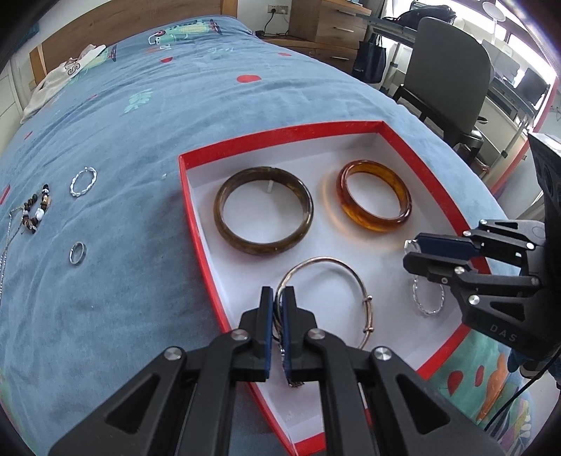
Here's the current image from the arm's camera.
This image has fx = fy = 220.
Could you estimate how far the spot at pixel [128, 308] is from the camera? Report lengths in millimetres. 112 mm from the camera.
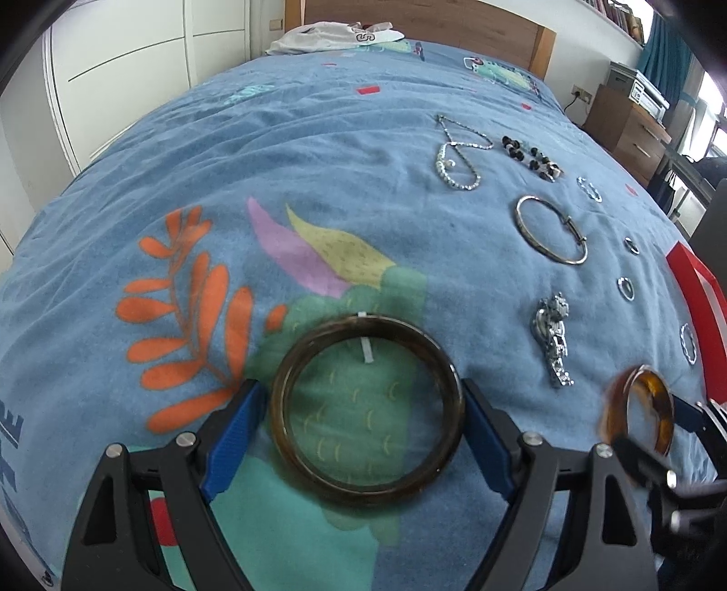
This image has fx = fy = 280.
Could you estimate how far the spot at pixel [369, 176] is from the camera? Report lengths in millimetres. 168 mm from the camera.
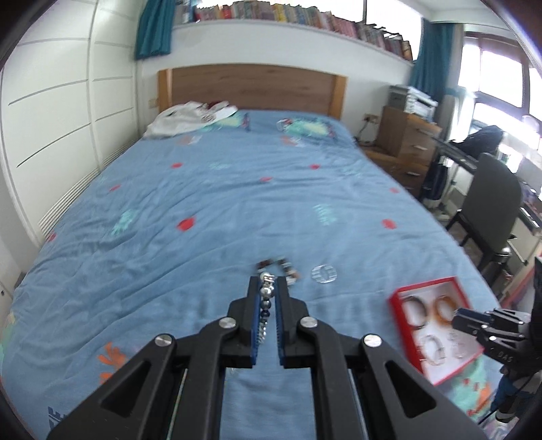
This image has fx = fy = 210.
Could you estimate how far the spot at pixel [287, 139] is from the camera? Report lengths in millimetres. 1080 mm from the camera.
